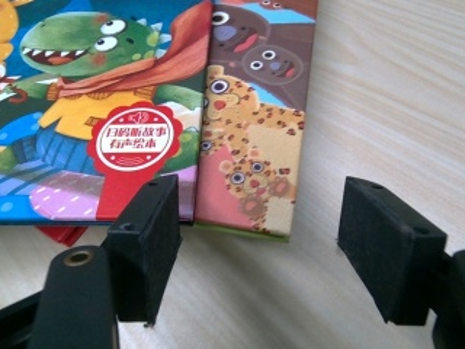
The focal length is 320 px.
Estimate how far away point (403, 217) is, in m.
0.07
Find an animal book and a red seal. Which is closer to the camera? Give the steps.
Animal book: at (262, 34), depth ≈ 16.3 cm
Red seal: at (134, 141), depth ≈ 11.4 cm
Compare the depths: 11.4 < 16.3
Closer: red seal
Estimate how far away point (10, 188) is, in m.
0.10
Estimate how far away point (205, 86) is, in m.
0.14
